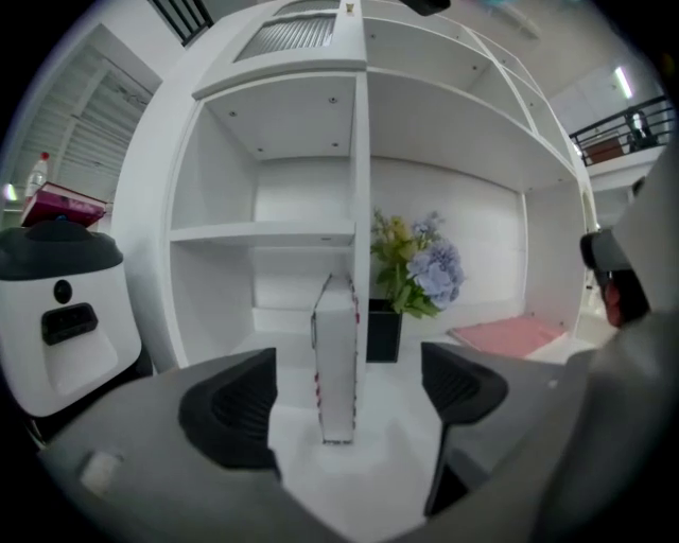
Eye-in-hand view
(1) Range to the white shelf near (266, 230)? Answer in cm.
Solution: Approximately 16.2 centimeters
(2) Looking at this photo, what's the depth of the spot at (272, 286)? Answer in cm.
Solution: Approximately 40.8 centimeters
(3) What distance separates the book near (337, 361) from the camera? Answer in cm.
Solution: Approximately 13.1 centimeters
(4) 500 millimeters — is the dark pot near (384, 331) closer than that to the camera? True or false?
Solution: True
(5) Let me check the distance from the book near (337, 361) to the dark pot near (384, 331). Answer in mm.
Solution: Approximately 196 millimeters
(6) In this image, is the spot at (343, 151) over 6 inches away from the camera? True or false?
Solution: True
